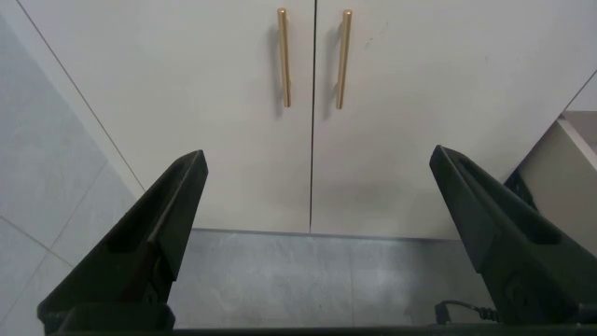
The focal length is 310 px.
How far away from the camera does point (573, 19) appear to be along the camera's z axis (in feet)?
1.221

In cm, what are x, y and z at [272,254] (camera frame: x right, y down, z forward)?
(-7.2, 24.7, 88.1)

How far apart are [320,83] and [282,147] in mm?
154

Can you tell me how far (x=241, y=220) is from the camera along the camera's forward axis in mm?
769

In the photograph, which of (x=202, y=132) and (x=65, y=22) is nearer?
(x=65, y=22)

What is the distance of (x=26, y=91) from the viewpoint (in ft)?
1.453

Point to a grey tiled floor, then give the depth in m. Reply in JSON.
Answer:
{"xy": [308, 279], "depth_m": 0.835}

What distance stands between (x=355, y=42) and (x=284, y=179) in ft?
1.042

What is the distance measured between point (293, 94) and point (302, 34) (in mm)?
97

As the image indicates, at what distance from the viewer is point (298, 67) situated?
1.431ft

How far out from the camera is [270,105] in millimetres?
489

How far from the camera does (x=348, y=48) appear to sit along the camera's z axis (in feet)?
1.278

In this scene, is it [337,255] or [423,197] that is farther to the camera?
[337,255]

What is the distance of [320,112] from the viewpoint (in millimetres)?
498

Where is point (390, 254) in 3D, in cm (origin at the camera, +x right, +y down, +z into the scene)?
(26.8, 24.8, 88.1)

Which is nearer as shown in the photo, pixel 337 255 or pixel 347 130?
pixel 347 130

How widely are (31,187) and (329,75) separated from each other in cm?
48.3

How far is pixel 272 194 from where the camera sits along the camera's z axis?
679 mm
